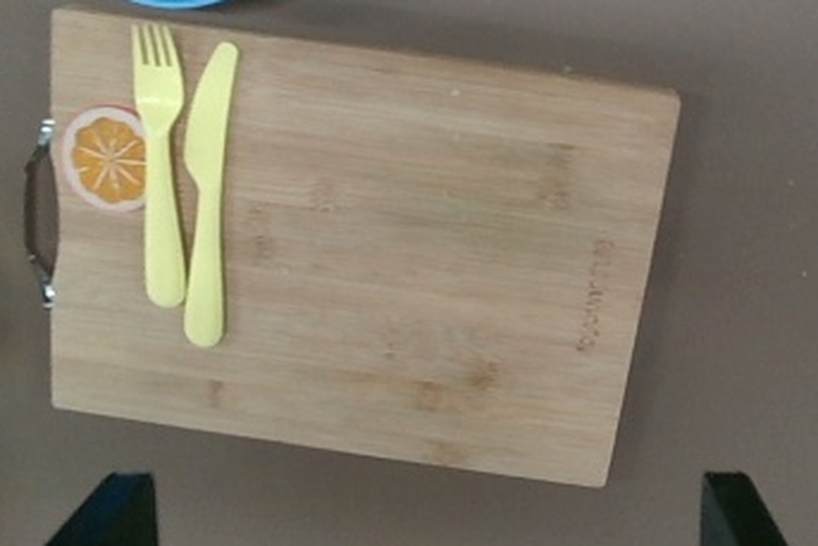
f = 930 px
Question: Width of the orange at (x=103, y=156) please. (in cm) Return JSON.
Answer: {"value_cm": 4.7}

